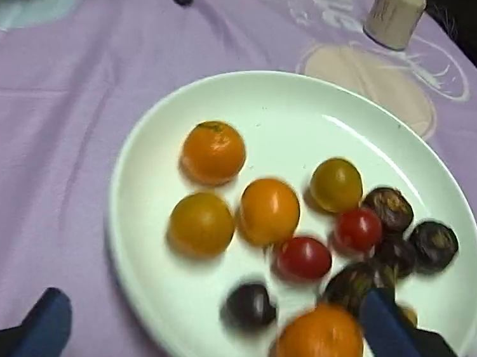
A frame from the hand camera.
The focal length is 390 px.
Input: If the camera were pointing due north, would the dark cherry at (251, 308) be east or west of the red tomato at (357, 228)?
Output: West.
Input: If one person said the red tomato at (357, 228) is left of the dark cherry at (251, 308) and another said the dark cherry at (251, 308) is left of the red tomato at (357, 228), which claim would be wrong, the second claim or the first claim?
Output: The first claim.
